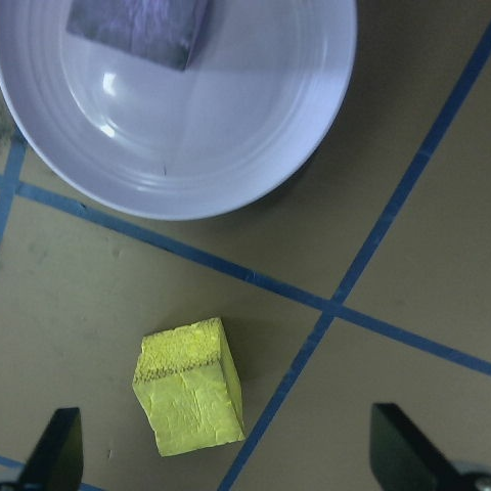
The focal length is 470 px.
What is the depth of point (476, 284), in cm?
33.1
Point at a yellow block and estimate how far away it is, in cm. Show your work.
Location: (186, 383)
Endpoints: (171, 330), (203, 447)
Size in the image = sqrt((203 - 171)**2 + (447 - 330)**2) = 121 px
True size ~ 8.1 cm
Distance = focal length * true size / size in the image = 470 * 8.1 / 121 = 31.5 cm
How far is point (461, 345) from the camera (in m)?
0.348
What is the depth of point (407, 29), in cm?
27.6
